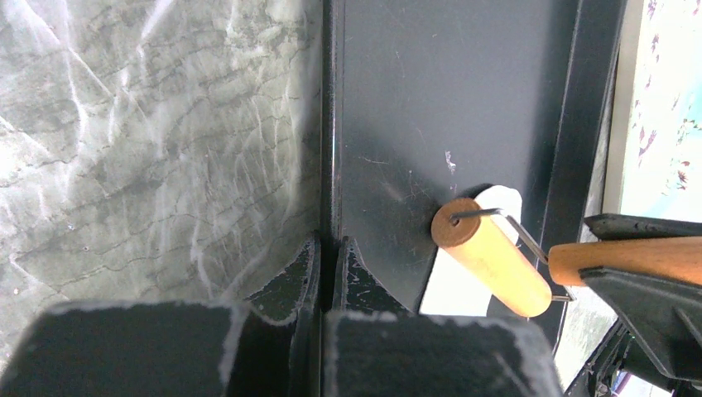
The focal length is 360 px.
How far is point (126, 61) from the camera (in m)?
0.102
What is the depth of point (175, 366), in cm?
3.0
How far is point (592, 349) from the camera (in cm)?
46.4
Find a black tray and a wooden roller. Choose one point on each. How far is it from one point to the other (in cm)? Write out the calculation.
Black tray: pixel (473, 78), depth ≈ 19.6 cm
Wooden roller: pixel (471, 237), depth ≈ 18.0 cm
Gap across the image ≈ 8.6 cm
Depth gap = 19.6 - 18.0 = 1.6 cm
Straight-line distance = √(gap across the image² + depth gap²) = √(8.6² + 1.6²) = 8.7 cm
